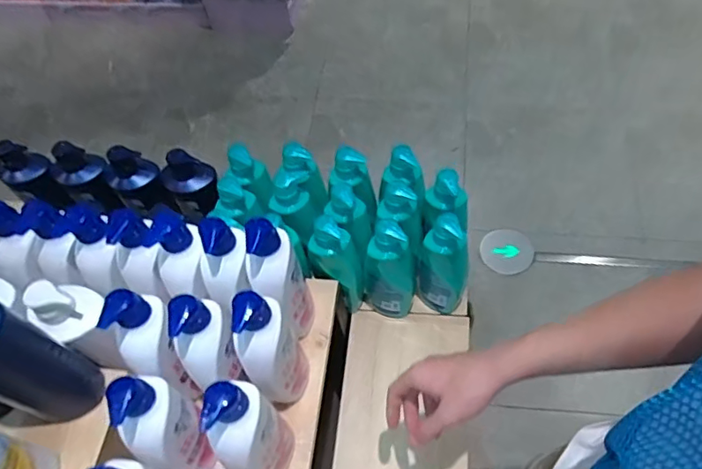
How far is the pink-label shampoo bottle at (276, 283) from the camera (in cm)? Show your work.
Endpoints: (256, 218), (302, 338)
True size ~ 16.2 cm
Size in the image = sqrt((302 - 256)**2 + (338 - 218)**2) = 129 px
Focal length ~ 540 px
Distance = focal length * true size / size in the image = 540 * 16.2 / 129 = 67.8 cm
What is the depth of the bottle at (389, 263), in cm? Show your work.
Endpoints: (389, 219), (391, 317)
True size ~ 15.1 cm
Size in the image = sqrt((391 - 389)**2 + (317 - 219)**2) = 98 px
Distance = focal length * true size / size in the image = 540 * 15.1 / 98 = 83.2 cm
